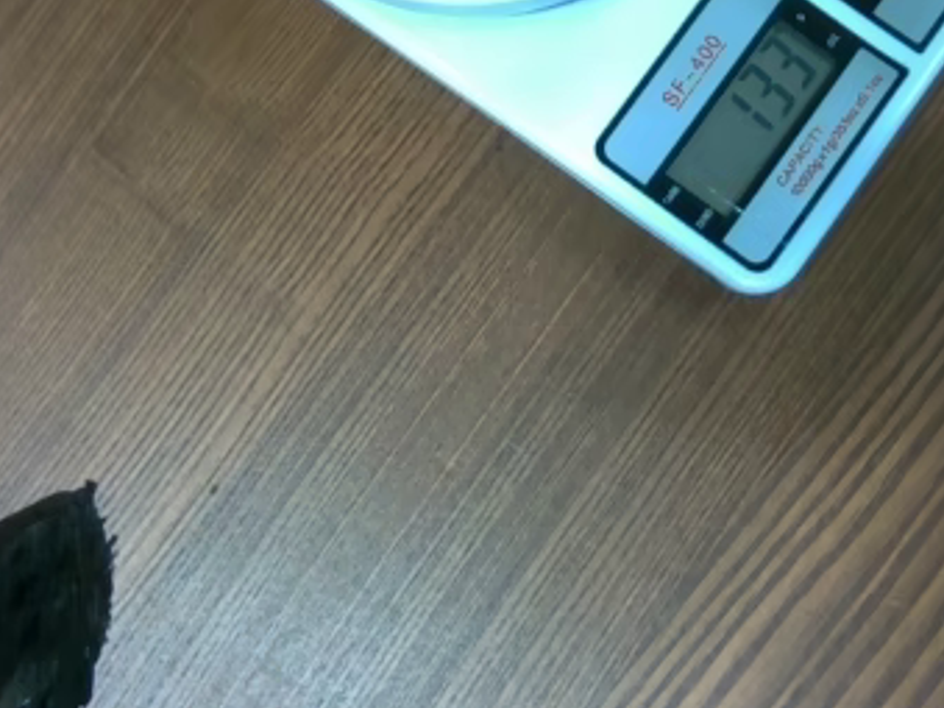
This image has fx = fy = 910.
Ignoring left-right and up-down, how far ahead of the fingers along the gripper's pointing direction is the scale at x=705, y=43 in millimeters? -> Approx. 166 mm.
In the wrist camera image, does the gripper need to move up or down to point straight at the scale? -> Up.
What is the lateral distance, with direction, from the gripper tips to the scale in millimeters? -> Right by 41 mm.
